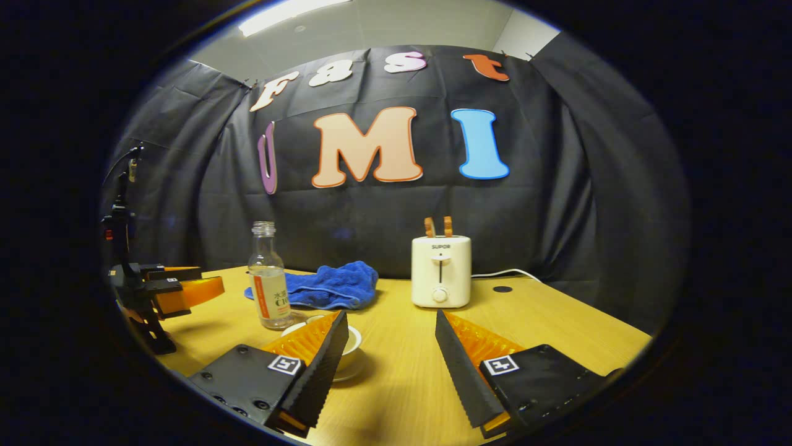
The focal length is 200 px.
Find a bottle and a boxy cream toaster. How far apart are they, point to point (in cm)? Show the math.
Bottle: pixel (265, 264), depth ≈ 26.3 cm
Boxy cream toaster: pixel (441, 253), depth ≈ 39.4 cm
Gap across the image ≈ 30.1 cm
Depth gap = 39.4 − 26.3 = 13.1 cm
Distance = √(gap across the image² + depth gap²) = √(30.1² + 13.1²) = 32.8 cm
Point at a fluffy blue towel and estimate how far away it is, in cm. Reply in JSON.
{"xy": [334, 288], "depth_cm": 41.0}
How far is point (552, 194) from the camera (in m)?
0.531
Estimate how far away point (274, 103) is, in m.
0.686
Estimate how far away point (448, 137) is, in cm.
61.3
